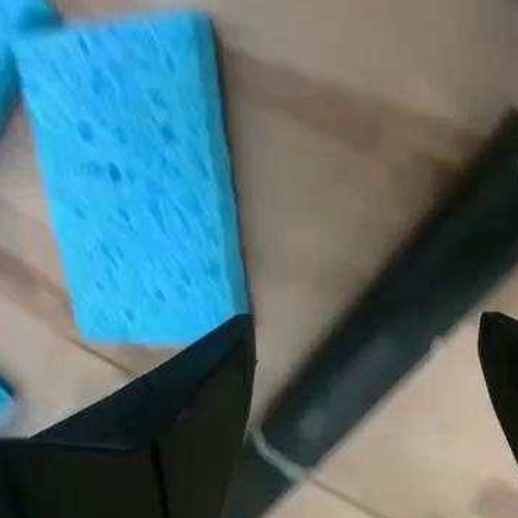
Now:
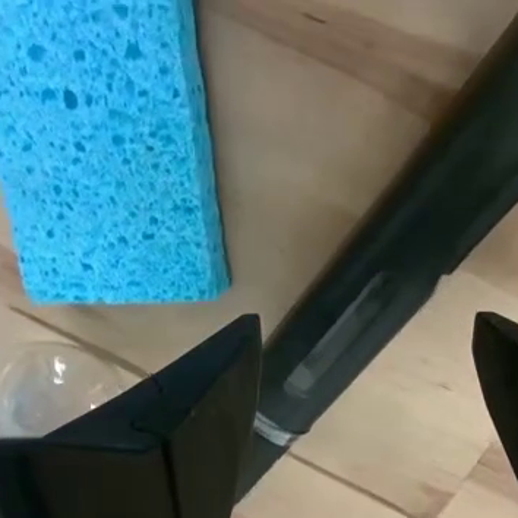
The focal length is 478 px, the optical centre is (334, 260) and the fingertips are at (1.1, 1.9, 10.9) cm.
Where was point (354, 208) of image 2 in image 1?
[368, 270]
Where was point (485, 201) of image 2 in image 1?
[481, 267]
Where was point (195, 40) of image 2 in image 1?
[222, 123]
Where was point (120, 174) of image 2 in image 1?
[157, 236]
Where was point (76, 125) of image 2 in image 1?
[120, 194]
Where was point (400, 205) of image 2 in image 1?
[407, 271]
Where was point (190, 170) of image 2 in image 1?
[216, 233]
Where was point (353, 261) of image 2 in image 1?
[366, 311]
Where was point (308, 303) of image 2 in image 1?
[324, 350]
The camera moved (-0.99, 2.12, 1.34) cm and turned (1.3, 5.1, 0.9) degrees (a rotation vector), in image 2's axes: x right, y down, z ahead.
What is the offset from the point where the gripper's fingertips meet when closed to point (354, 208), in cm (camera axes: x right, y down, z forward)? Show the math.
Same point in image 1: (368, 270)
Lens distortion: small
Without the rotation = (368, 270) rotated by (-1.3, -5.1, -0.9) degrees = (326, 281)
Shift in y = 281 - 208 = 73 px
Pixels from centre = 281 - 260 = 21 px
Depth = (focal length · move down - pixels from centre · move ahead) / shift = (478 · 2.12 - 21 · 1.34) / 73 = (1013.36 - 28.14) / 73 = 985.22 / 73 = 13.5 cm
Right of the camera = (x - centre x) · depth / focal length = (354 - 334) · 13.5 / 478 = 0.6 cm
Down from the camera = (y - centre y) · depth / focal length = (208 - 260) · 13.5 / 478 = -1.5 cm
From the fingertips = (right, down, depth) - fingertips = (0.6, -1.5, 13.5) - (1.1, 1.9, 10.9) = (-0.5, -3.4, 2.6) cm
Between the fingers? no
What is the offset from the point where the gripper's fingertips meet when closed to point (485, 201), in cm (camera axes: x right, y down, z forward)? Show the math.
Same point in image 1: (481, 267)
Lens distortion: small
Without the rotation = (481, 267) rotated by (-1.3, -5.1, -0.9) degrees = (436, 276)
Shift in y = 276 - 201 = 75 px
Pixels from centre = 276 - 260 = 16 px
Depth = (focal length · move down - pixels from centre · move ahead) / shift = (478 · 2.12 - 16 · 1.34) / 75 = (1013.36 - 21.44) / 75 = 991.92 / 75 = 13.2 cm
Right of the camera = (x - centre x) · depth / focal length = (485 - 334) · 13.2 / 478 = 4.2 cm
Down from the camera = (y - centre y) · depth / focal length = (201 - 260) · 13.2 / 478 = -1.6 cm
From the fingertips = (right, down, depth) - fingertips = (4.2, -1.6, 13.2) - (1.1, 1.9, 10.9) = (3.1, -3.5, 2.3) cm
Between the fingers? no
